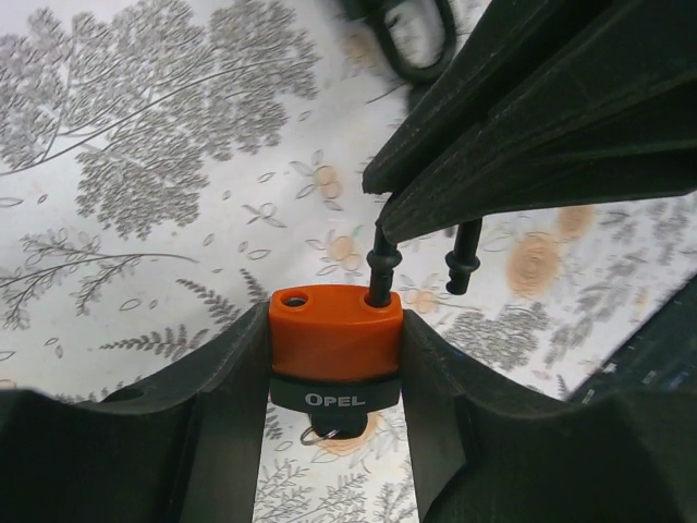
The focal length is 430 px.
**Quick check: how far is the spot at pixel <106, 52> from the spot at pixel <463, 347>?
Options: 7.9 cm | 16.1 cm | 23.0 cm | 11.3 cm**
23.0 cm

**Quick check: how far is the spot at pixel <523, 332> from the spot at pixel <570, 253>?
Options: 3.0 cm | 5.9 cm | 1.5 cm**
5.9 cm

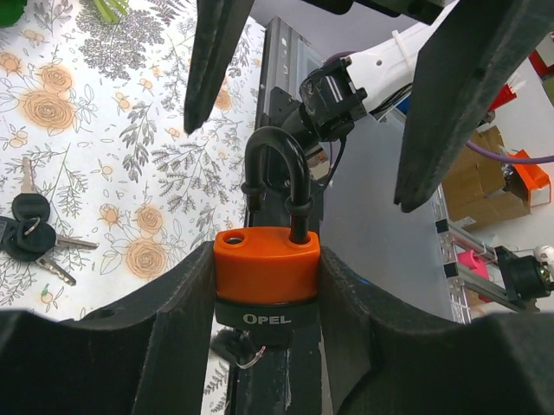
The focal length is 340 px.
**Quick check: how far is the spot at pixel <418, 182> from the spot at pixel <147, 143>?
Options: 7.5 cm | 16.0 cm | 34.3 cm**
34.3 cm

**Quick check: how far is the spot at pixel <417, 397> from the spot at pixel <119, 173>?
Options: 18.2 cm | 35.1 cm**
35.1 cm

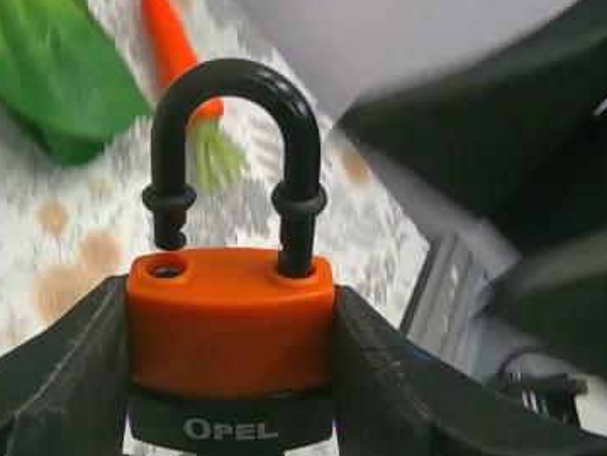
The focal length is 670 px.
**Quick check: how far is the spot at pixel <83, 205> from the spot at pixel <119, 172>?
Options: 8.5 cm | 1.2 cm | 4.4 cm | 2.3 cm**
4.4 cm

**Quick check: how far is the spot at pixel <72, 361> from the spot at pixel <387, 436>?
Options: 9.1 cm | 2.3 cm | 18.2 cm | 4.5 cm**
4.5 cm

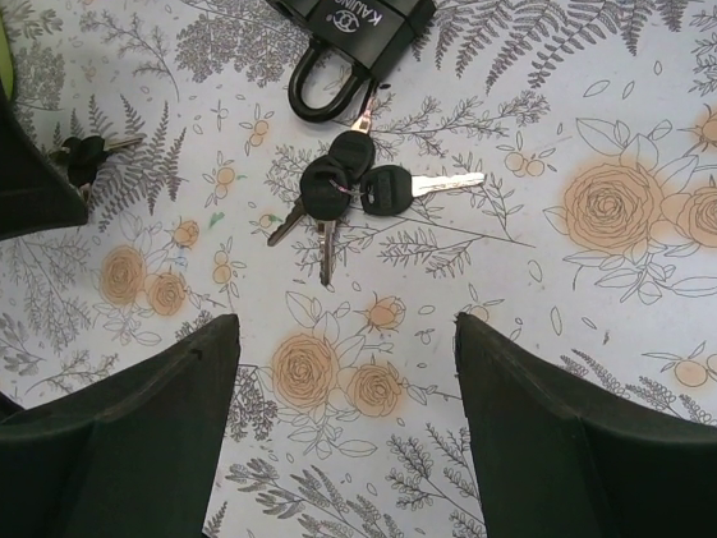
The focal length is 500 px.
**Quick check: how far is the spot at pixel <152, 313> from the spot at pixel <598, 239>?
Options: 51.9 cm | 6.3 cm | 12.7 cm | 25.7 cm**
25.7 cm

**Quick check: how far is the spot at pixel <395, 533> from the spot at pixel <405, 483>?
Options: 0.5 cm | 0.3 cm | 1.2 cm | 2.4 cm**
2.4 cm

